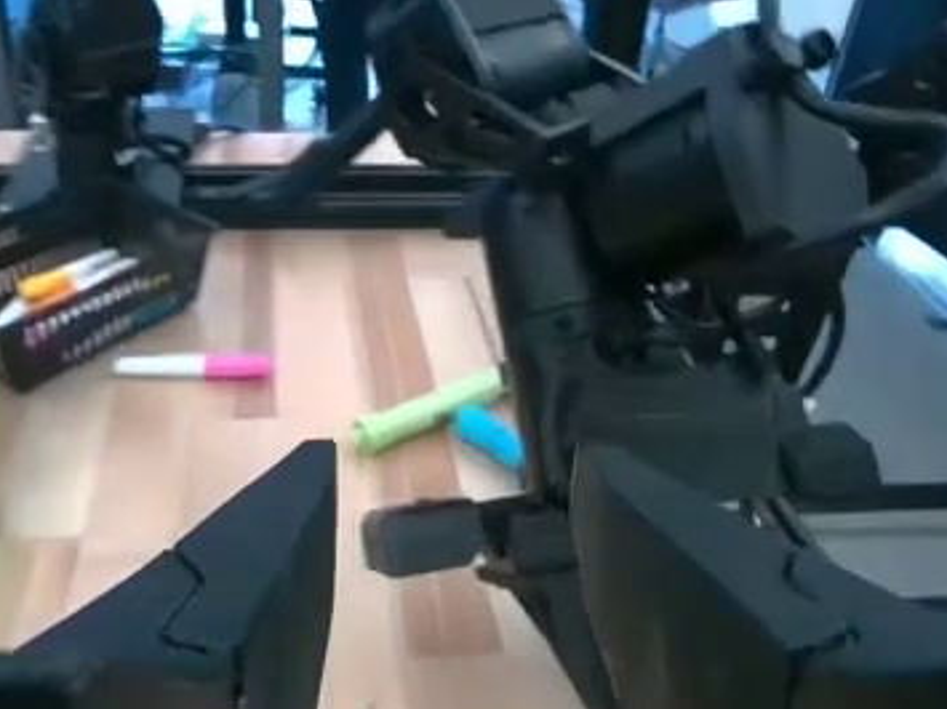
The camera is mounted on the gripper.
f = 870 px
(1) If the camera image were flipped horizontally, on which side of the blue marker seen at (x=486, y=433) would the pink marker seen at (x=142, y=366) appear, right or left? Answer in JSON.
Solution: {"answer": "right"}
(2) A point further along the ray from the pink marker seen at (x=142, y=366) past the blue marker seen at (x=486, y=433) lies on which side of the blue marker seen at (x=486, y=433), right or left? Answer in JSON.
Solution: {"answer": "right"}
